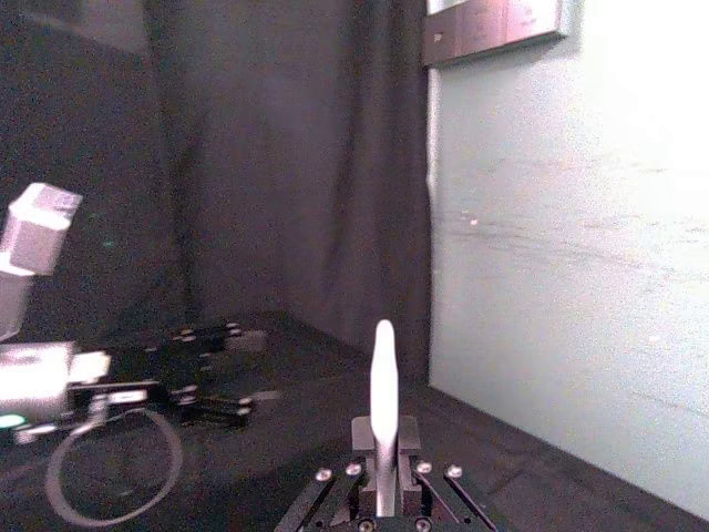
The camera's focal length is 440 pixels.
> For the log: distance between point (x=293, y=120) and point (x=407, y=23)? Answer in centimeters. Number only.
28.1
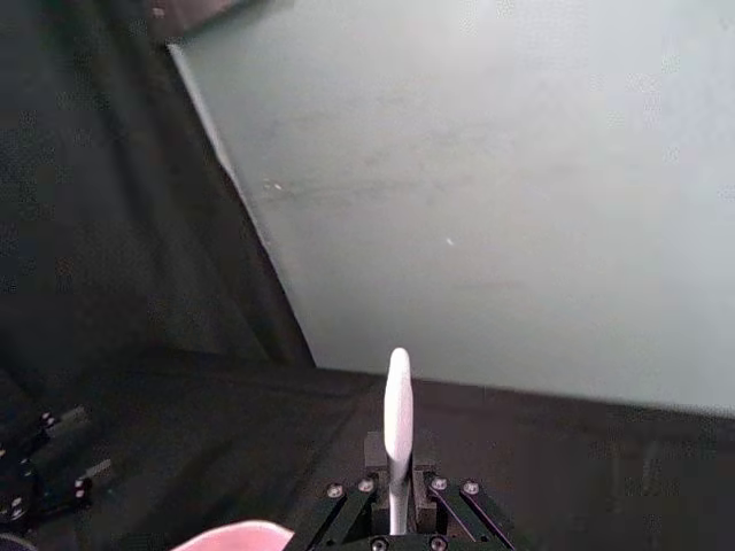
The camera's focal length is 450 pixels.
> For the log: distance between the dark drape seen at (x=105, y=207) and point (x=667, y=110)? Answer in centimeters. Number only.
88.3
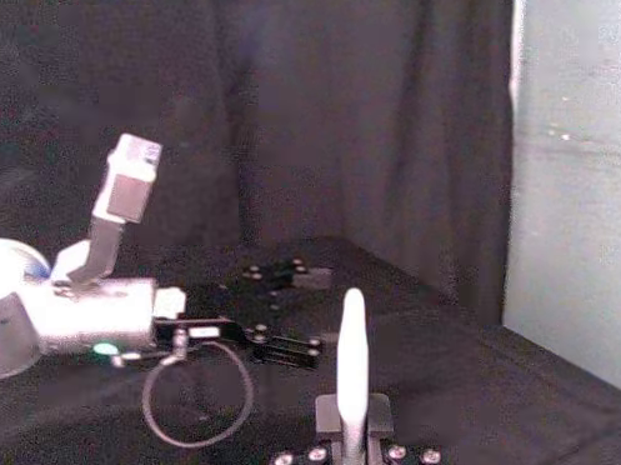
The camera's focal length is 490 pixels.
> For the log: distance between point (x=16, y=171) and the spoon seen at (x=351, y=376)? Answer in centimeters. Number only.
74.2
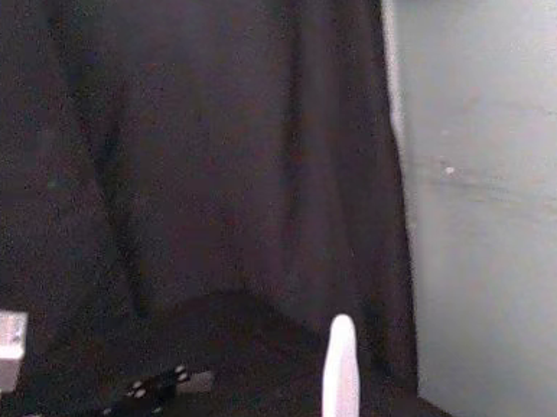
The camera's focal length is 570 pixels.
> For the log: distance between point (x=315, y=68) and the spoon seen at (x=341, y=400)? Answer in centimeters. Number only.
83.7
